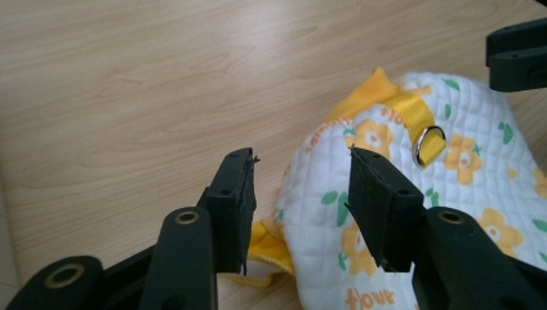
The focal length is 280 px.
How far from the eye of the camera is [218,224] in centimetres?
7.3

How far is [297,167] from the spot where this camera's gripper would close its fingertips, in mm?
21

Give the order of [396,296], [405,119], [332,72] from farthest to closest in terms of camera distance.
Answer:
[332,72]
[405,119]
[396,296]

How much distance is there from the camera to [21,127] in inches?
6.91

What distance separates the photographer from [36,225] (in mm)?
146

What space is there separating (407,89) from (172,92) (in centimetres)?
15.7

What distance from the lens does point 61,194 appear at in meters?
0.157

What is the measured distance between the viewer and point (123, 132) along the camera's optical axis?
182 mm

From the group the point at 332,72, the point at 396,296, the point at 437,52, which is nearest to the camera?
the point at 396,296

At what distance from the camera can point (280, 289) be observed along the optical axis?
0.475 ft

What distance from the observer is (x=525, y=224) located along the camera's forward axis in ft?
0.520

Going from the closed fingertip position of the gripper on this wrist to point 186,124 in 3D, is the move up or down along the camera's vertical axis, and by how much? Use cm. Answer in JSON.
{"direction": "up", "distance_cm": 2.7}

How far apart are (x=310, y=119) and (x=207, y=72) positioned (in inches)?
3.50

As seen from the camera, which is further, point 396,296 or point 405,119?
point 405,119

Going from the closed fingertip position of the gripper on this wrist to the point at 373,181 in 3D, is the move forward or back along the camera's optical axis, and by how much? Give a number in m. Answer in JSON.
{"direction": "back", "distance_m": 0.033}

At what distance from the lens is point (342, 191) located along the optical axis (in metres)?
0.100

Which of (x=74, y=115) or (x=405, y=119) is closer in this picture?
(x=405, y=119)

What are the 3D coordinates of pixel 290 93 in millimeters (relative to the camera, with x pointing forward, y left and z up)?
(218, -15, 47)

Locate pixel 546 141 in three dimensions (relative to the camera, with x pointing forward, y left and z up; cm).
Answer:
(22.4, -22.2, 1.1)

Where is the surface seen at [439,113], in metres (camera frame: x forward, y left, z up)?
(0.153, -0.092, 0.023)

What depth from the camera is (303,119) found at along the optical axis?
206 millimetres

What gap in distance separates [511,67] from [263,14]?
0.201 m

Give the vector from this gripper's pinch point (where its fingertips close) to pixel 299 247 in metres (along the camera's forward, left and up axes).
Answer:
(0.001, -0.001, -0.031)

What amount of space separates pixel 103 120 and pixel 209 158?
77 mm

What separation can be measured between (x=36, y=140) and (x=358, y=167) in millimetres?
193

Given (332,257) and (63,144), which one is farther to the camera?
(63,144)
